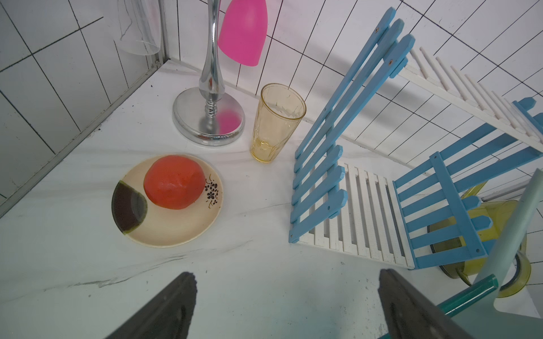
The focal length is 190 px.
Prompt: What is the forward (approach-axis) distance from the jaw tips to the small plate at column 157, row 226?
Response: around 153 millimeters

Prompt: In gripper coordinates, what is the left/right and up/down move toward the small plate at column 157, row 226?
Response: 180 millimeters left / 109 millimeters down

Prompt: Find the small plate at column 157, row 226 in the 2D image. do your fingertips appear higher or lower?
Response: lower

